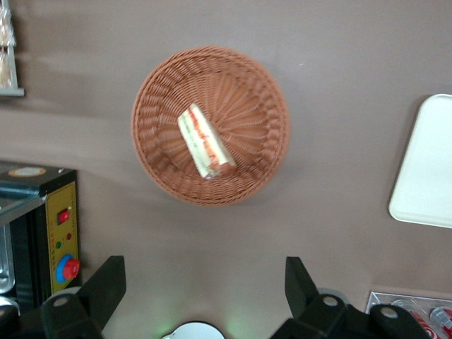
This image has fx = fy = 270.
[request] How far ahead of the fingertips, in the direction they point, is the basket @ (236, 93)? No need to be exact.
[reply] 39 cm or so.
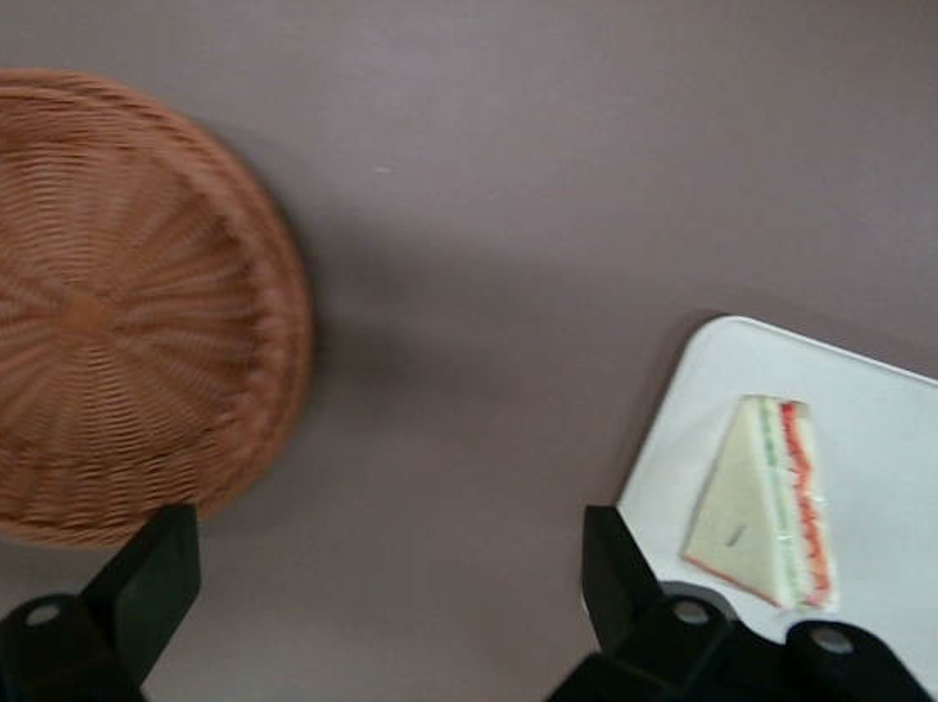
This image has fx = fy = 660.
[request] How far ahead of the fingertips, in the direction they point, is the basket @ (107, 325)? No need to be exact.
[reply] 27 cm or so.
